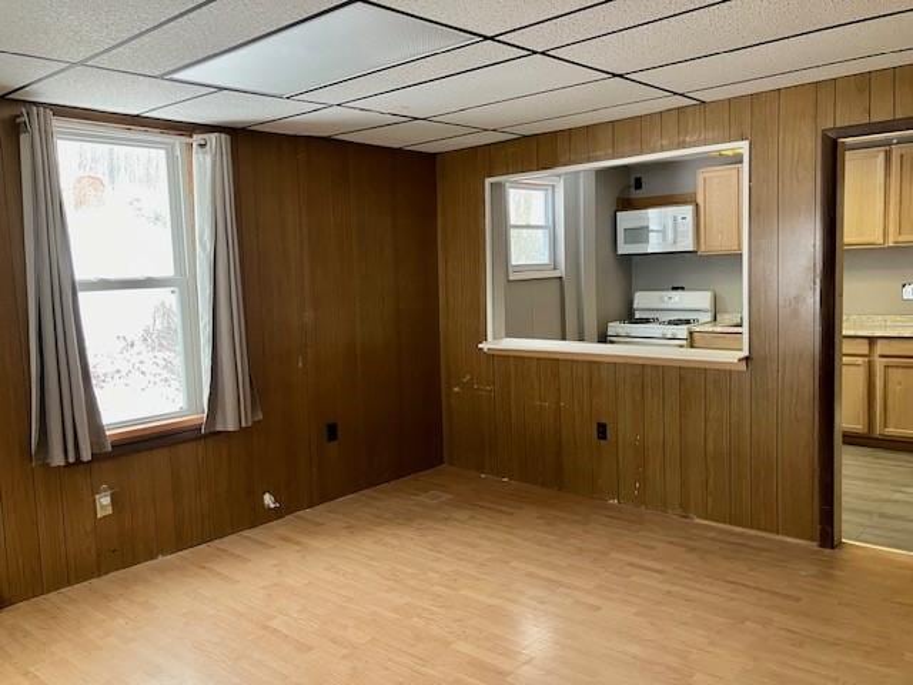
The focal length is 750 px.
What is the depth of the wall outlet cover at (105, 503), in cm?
370.5
